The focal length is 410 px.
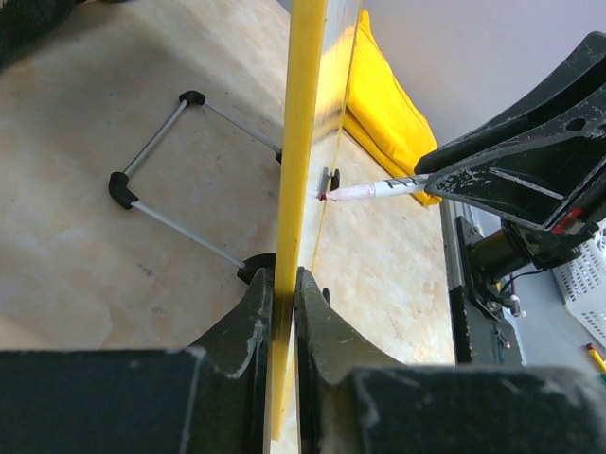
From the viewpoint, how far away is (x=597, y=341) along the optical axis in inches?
35.22

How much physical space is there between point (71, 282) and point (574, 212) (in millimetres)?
281

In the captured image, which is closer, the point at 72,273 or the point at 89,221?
the point at 72,273

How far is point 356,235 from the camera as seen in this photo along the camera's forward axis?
0.435 meters

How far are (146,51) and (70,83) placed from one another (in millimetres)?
100

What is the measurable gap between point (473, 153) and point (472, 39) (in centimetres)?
59.1

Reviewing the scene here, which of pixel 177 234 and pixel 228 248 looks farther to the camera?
pixel 228 248

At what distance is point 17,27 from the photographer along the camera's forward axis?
209 millimetres

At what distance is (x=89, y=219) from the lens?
0.228m

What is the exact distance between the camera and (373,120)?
558 mm

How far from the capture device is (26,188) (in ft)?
0.696

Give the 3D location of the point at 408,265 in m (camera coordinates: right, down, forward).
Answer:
(0.122, 0.045, 0.483)

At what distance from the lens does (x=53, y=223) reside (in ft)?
0.696

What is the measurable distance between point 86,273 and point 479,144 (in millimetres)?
230

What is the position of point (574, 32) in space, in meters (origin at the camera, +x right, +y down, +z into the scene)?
(0.444, -0.319, 0.685)

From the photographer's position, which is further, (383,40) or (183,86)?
(383,40)

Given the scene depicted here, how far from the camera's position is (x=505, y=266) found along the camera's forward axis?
581mm

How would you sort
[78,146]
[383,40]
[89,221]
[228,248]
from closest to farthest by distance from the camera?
[89,221] < [78,146] < [228,248] < [383,40]

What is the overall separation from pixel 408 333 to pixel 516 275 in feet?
1.228

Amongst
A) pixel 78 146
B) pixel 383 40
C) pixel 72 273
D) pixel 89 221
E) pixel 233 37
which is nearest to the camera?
pixel 72 273

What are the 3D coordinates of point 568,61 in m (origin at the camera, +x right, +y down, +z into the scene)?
(0.149, -0.094, 0.235)

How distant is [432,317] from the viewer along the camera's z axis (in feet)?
1.485

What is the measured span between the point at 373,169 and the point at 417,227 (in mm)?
99
